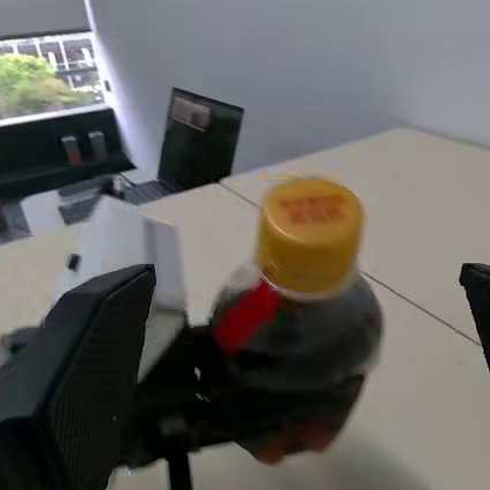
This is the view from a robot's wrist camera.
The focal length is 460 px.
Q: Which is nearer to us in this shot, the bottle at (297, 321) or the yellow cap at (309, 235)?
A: I'd say the yellow cap.
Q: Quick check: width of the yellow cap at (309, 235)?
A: Around 2.4 centimeters across.
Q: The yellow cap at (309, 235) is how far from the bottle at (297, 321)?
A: I get 3.2 centimeters.
